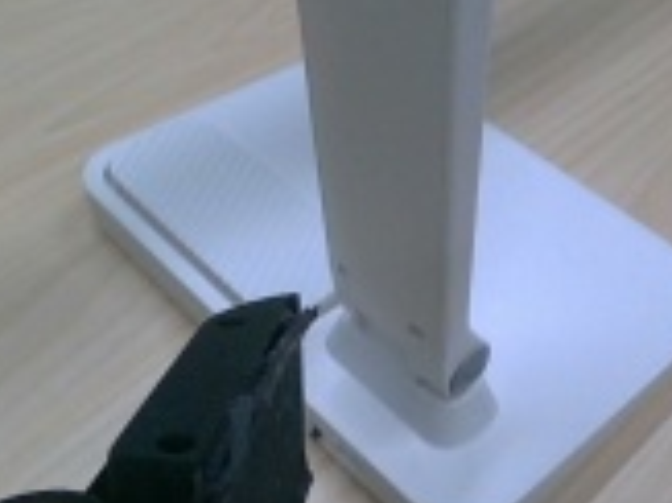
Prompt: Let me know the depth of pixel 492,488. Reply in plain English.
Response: Pixel 492,488 lies at roughly 20.6 cm from the camera.

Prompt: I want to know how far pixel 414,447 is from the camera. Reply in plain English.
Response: The camera depth at pixel 414,447 is 21.4 cm.

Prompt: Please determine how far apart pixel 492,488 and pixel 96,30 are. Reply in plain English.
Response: The distance of pixel 492,488 from pixel 96,30 is about 24.9 cm.

